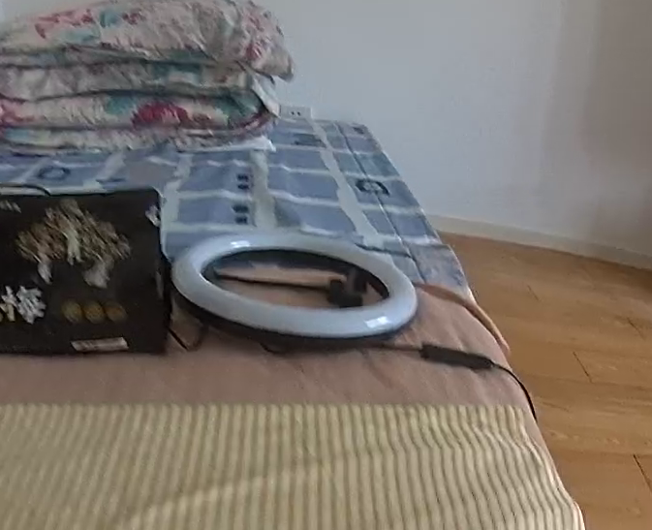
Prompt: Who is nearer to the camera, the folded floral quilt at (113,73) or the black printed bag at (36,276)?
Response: The black printed bag

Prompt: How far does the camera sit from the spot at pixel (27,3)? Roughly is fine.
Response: Approx. 1.43m

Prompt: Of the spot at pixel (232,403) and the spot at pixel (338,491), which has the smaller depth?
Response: The spot at pixel (338,491)

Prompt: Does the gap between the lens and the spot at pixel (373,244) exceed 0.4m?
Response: Yes

